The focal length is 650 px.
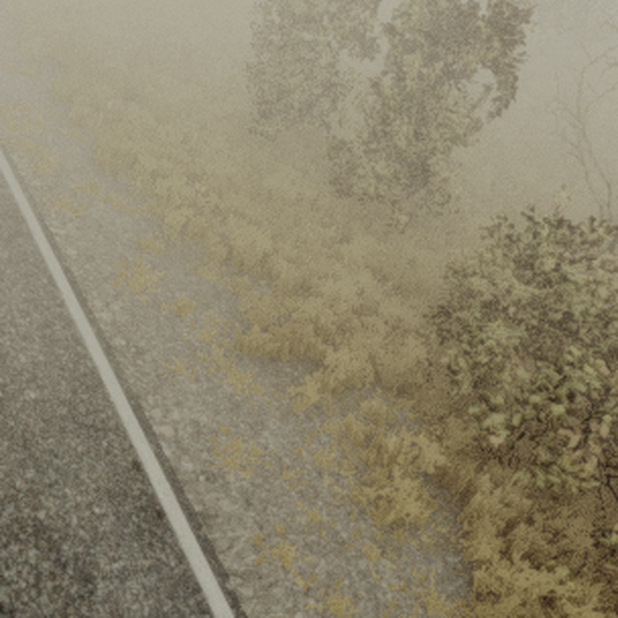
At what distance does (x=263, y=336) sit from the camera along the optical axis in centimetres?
847

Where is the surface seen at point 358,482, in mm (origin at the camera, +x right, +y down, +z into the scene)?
(478, 1886, 7178)

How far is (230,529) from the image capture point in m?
6.23

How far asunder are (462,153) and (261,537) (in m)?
12.3

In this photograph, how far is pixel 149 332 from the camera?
815cm

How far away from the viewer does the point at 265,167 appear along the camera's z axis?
41.2ft

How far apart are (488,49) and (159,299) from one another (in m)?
5.75

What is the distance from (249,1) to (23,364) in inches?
823

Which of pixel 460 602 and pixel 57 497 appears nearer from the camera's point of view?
pixel 57 497

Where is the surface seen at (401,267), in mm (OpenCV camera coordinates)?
(1332, -628, 10564)

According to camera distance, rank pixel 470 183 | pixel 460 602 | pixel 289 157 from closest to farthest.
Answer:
pixel 460 602 → pixel 289 157 → pixel 470 183

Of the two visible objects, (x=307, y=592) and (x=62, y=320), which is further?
(x=62, y=320)

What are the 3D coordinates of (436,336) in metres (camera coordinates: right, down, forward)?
(1.66, 0.40, 9.47)

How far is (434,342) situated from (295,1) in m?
6.66

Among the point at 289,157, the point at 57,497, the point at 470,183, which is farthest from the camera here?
the point at 470,183

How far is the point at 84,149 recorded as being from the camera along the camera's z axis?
11628mm

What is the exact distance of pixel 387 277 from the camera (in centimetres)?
1087

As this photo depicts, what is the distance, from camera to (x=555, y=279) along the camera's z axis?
28.3ft

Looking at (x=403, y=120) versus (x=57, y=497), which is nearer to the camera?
(x=57, y=497)

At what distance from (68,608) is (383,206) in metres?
9.41

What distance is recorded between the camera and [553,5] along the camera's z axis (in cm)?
2608

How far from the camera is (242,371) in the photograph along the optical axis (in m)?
8.17

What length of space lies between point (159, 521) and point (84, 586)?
3.16ft
